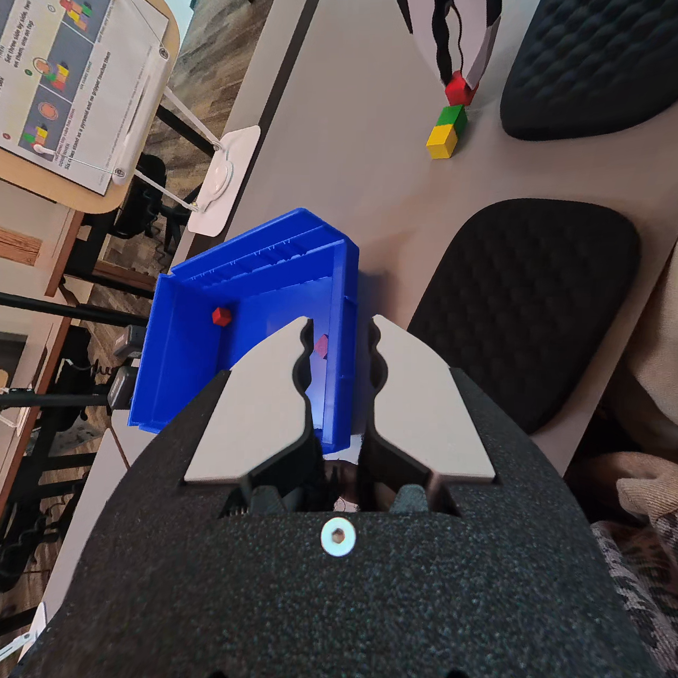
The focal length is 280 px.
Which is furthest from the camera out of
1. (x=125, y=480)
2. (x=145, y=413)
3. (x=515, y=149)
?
(x=145, y=413)

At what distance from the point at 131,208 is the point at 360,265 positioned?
6.094 ft

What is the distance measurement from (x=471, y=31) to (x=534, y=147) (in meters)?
0.10

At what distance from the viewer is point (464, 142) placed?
0.940 feet

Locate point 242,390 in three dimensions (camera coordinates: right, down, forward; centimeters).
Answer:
(-2.9, 1.6, 8.6)

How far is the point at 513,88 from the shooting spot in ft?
0.82

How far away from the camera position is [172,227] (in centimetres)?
206.0

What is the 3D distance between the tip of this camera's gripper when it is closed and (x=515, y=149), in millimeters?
252

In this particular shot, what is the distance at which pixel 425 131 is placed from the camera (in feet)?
1.04

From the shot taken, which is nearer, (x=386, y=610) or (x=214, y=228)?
(x=386, y=610)

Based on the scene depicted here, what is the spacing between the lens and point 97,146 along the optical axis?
1.381ft

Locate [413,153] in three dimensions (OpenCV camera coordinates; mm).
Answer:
(84, -209, 320)

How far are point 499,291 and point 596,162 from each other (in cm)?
12.1

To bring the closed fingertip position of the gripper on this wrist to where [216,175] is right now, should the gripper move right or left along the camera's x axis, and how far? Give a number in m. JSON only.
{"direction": "left", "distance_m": 0.255}

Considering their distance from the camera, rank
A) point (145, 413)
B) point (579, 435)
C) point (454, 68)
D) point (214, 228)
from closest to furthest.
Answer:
1. point (579, 435)
2. point (454, 68)
3. point (145, 413)
4. point (214, 228)

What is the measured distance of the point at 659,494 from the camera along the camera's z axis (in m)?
0.17

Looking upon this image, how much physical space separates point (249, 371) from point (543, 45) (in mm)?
358

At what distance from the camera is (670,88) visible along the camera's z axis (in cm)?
18.9

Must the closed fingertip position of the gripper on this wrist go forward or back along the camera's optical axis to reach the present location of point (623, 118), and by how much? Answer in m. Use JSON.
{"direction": "forward", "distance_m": 0.061}

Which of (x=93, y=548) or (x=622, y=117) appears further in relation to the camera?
(x=622, y=117)

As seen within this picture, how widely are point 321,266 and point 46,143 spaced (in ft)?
1.42

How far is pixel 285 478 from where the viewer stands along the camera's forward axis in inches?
2.78

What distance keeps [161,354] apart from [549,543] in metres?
0.46

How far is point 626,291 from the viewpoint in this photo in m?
0.18

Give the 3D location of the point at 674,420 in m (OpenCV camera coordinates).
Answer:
(0.207, 0.050, 0.176)

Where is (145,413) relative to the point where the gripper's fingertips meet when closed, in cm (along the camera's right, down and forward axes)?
(-25.9, 10.8, 23.5)

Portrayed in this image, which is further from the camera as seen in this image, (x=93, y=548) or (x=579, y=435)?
(x=579, y=435)
